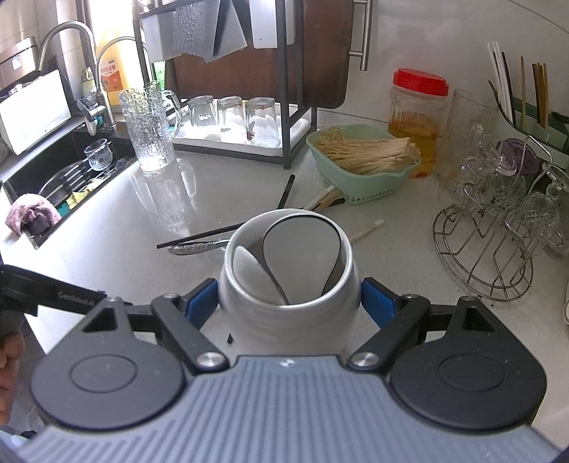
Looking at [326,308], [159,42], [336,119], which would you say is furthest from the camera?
[336,119]

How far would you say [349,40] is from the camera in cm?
34.8

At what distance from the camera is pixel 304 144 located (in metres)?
0.478

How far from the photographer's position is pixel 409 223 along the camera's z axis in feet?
1.062

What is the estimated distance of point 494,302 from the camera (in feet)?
0.737

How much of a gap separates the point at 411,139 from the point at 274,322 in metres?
0.378

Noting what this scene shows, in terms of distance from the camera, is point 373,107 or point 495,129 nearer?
point 495,129

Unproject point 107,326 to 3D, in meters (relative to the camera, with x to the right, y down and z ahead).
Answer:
(-0.063, 0.037, 0.070)

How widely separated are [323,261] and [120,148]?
0.733 m

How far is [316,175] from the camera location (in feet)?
1.339

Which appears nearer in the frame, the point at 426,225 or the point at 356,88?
the point at 426,225

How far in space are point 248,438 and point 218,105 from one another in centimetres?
50.1

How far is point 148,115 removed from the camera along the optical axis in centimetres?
38.6

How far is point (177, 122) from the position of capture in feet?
1.548

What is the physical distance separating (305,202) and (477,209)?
246mm

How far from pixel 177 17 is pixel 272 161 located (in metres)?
0.309

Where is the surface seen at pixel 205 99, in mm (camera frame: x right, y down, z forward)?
(-171, -245, 479)

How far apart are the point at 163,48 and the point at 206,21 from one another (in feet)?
0.358

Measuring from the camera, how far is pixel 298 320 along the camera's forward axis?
0.102 m

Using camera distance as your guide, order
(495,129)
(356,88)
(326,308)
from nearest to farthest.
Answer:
(326,308), (495,129), (356,88)

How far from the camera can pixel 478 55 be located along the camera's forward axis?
293 millimetres

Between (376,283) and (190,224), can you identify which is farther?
(190,224)

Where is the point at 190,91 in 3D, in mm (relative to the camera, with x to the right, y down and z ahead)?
(-209, -272, 487)
